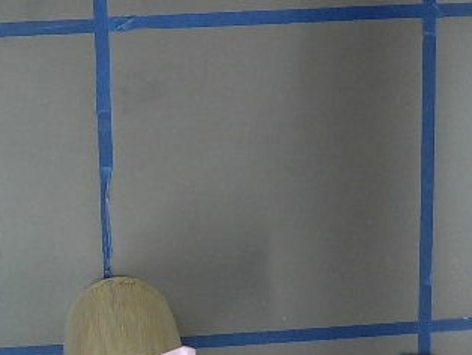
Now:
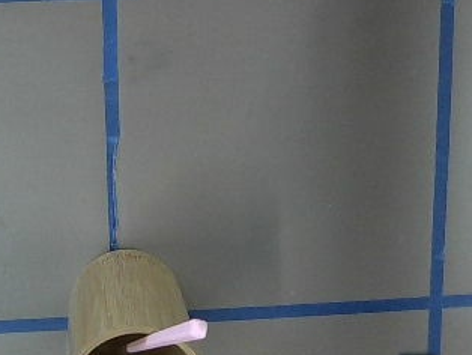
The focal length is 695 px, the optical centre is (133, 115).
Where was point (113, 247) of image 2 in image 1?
[107, 275]
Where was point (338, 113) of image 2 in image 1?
[326, 142]
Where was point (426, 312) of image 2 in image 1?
[415, 336]
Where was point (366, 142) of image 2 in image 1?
[352, 170]
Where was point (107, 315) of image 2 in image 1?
[101, 342]
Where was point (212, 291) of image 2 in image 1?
[205, 317]
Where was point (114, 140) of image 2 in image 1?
[108, 170]
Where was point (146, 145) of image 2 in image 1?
[139, 174]
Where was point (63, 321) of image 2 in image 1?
[59, 348]
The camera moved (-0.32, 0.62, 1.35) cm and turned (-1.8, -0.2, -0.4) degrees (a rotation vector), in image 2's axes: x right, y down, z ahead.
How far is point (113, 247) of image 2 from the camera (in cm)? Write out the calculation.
Match in image 1: (107, 275)
Lens distortion: small
Corrected for the turn = (107, 275) rotated by (1.8, 0.2, 0.4) degrees = (109, 252)
Disparity in y = 252 - 247 = 5 px, too small to triangulate
Depth ≈ 50.4 cm
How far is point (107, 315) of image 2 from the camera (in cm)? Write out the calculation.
Match in image 1: (101, 342)
Lens distortion: small
Corrected for the turn = (101, 342) rotated by (1.8, 0.2, 0.4) degrees = (102, 318)
Disparity in x = 102 - 107 = -5 px, too small to triangulate
Depth ≈ 40.0 cm
